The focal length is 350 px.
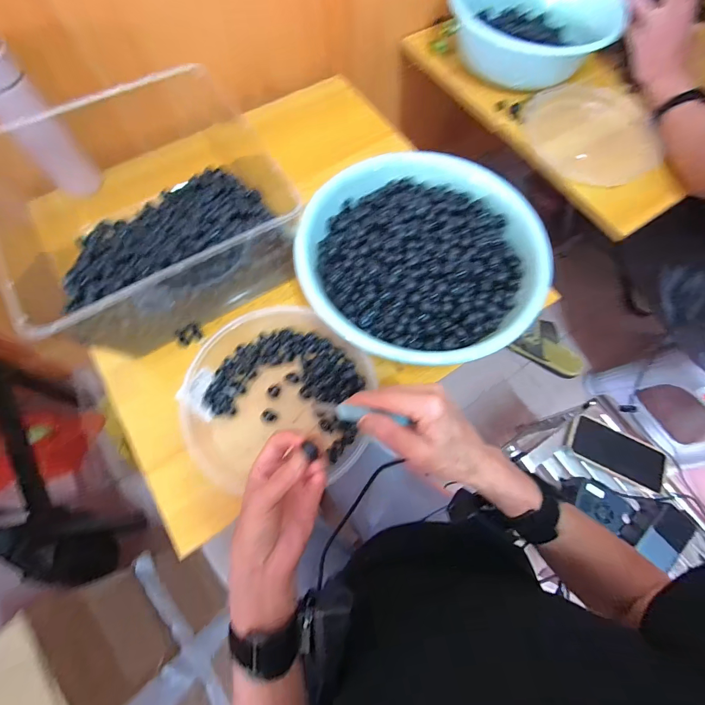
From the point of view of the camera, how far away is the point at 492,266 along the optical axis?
441 millimetres

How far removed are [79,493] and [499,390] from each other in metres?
1.113

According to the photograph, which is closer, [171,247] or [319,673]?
[319,673]

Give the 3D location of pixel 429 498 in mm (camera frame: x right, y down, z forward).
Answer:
(105, 198, 470)

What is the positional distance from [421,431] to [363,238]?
272mm

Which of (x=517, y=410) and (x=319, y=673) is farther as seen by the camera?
(x=517, y=410)

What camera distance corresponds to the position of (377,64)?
73.3cm

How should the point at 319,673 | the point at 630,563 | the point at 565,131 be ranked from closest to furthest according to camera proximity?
the point at 319,673 → the point at 630,563 → the point at 565,131

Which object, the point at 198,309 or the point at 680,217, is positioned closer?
the point at 198,309

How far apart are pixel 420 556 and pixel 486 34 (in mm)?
883

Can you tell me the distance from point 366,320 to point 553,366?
81.9cm

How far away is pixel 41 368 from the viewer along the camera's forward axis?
2.719ft

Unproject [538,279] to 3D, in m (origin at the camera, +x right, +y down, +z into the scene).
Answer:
(0.227, -0.089, 0.422)

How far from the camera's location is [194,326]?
475mm

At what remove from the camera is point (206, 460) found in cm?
39.5

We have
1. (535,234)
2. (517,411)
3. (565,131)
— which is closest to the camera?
(535,234)

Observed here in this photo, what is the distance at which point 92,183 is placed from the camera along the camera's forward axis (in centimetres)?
55.2

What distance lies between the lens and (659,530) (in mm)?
539

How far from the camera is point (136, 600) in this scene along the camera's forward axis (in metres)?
0.543

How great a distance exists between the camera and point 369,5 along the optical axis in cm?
65.9

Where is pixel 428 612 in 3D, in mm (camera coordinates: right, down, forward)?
(88, 301, 401)

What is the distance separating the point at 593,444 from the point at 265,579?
24.30 inches

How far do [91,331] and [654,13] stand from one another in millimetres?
1008
